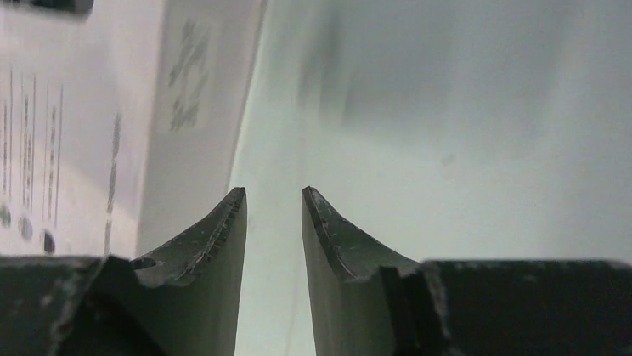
Query: how much to nudge the hand left or right for the white box @ [82, 94]
Result: Left: 8 centimeters.
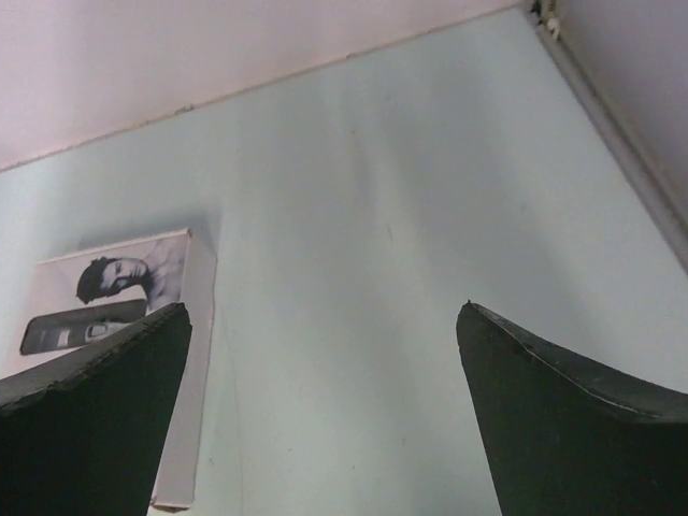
Query: how much to nudge the hand left or right for the white box @ [110, 284]
Result: Left: 23 centimeters.
